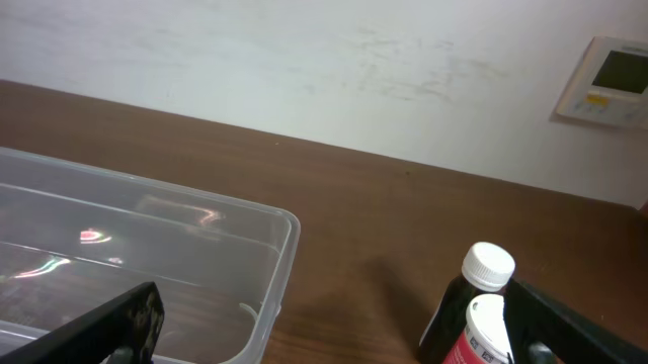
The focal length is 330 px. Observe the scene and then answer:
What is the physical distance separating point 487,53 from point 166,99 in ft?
1.87

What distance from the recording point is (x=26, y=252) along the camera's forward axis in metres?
0.30

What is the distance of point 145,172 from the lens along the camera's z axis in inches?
17.59

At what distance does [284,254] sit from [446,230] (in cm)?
29.5

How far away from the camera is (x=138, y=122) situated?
579mm

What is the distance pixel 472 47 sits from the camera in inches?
20.28

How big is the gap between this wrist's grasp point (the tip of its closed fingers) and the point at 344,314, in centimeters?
22.2

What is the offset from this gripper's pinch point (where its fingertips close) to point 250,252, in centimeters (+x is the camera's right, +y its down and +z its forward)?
(-5.7, 2.3, 17.1)

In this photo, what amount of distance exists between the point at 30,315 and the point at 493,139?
2.129 feet

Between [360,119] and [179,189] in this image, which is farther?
[360,119]

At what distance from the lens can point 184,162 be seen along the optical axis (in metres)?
0.49

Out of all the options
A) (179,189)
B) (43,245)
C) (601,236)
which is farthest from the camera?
(601,236)

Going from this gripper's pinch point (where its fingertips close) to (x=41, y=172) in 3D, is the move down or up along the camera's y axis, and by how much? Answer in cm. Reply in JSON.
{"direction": "up", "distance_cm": 4.2}

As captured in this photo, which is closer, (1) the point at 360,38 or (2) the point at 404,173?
(1) the point at 360,38

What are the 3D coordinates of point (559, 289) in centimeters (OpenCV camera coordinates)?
(27.5, 12.6, 37.6)

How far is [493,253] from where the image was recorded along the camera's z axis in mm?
225

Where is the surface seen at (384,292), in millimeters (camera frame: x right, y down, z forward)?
(63, 112, 329)

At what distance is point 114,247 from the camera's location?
0.951 ft

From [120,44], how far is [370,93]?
0.45 m

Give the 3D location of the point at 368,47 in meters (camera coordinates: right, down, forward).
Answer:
(0.077, -0.221, 0.540)

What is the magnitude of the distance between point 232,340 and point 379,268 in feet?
0.56

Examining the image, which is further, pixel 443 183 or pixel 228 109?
pixel 228 109

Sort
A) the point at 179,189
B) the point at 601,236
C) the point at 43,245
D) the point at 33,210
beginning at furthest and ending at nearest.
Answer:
1. the point at 601,236
2. the point at 43,245
3. the point at 33,210
4. the point at 179,189

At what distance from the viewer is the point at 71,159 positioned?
1.457ft

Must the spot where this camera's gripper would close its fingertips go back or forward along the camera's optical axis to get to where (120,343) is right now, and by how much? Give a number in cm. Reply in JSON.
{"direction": "back", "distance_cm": 2.4}

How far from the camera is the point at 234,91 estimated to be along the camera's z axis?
601mm

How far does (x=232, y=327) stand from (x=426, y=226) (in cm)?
28.2
